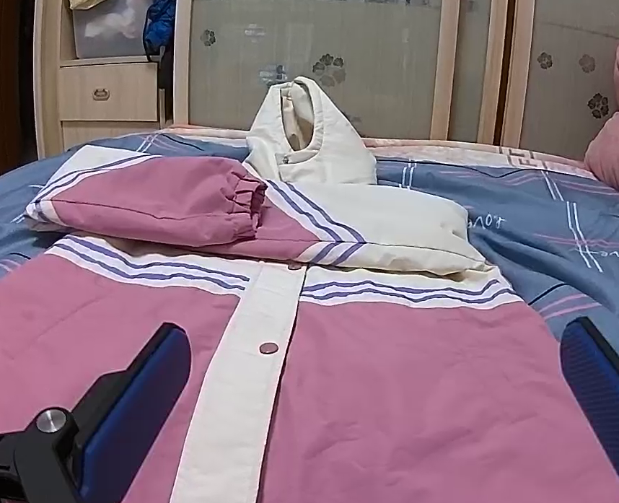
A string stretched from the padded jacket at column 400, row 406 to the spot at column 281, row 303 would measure 16.6 centimeters.
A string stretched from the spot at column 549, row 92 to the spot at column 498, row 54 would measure 19.9 centimeters.
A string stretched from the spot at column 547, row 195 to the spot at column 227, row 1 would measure 102.6 centimeters.
